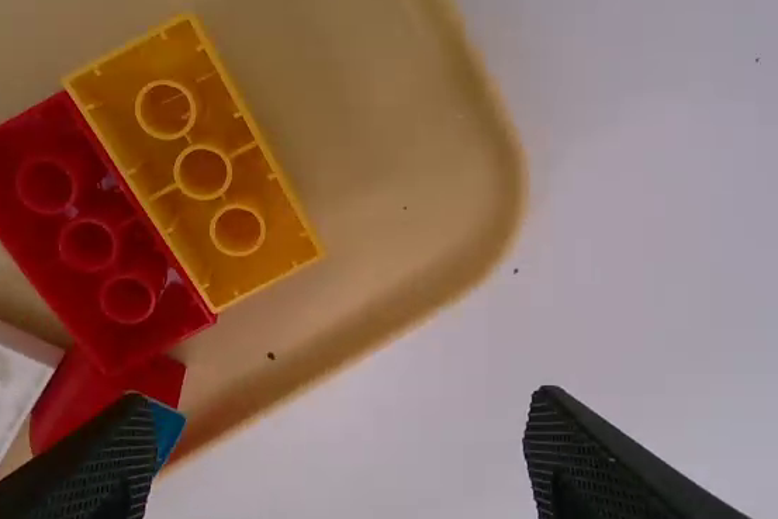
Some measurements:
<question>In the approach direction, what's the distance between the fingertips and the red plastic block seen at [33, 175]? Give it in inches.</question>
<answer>1.9 in.</answer>
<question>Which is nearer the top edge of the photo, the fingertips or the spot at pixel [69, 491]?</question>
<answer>The fingertips.</answer>
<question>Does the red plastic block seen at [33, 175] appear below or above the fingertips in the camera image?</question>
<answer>Above.</answer>
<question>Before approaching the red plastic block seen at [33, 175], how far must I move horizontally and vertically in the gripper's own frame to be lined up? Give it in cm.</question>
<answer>7.1 cm to the left, then 2.7 cm up.</answer>
